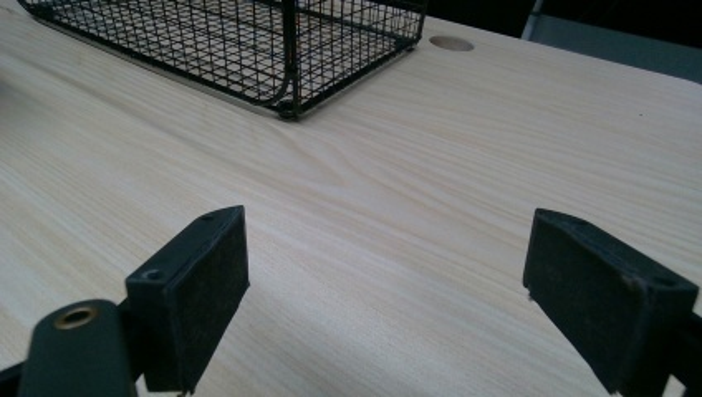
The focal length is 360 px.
Q: From where this photo was taken, how far away is the surface at 60,298? Use a full sentence.
A: The camera is separated from the surface at 60,298 by 13.2 centimetres.
Q: the surface at 317,280 further than 20 centimetres from cam
A: No
Q: Okay, the surface at 535,169 versus the surface at 449,291: which one's closer to the camera? Use a full sentence.
A: Of the surface at 535,169 and the surface at 449,291, the one in front from the camera's view is the surface at 449,291.
Q: Judging by depth only, is the surface at 525,364 nearer to the viewer than the surface at 560,30?
A: Yes
Q: Not the pixel distance, the real one: how far is the surface at 560,30 from the surface at 449,291? Use a full sentence.
A: Between the surface at 560,30 and the surface at 449,291, the distance is 192.5 centimetres.
Q: Let me know the depth of the surface at 265,166. Use a full sentence.
A: The camera is separated from the surface at 265,166 by 20.3 centimetres.
Q: Please give distance of the surface at 60,298 from the surface at 525,364. Use a full sentence.
A: The surface at 60,298 and the surface at 525,364 are 17.2 centimetres apart.
